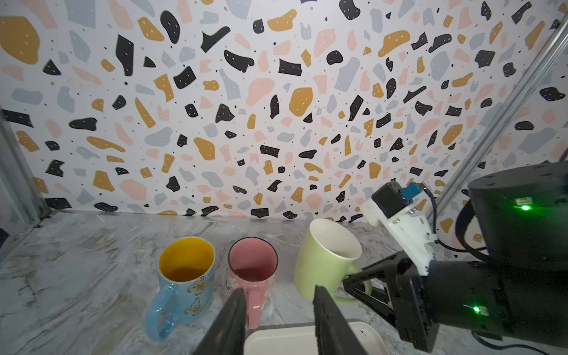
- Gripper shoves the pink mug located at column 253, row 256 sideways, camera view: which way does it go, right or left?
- Left
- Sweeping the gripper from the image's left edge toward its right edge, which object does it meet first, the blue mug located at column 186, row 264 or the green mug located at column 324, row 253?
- The blue mug
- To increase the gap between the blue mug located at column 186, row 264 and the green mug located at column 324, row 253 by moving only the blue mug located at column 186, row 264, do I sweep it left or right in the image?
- Left
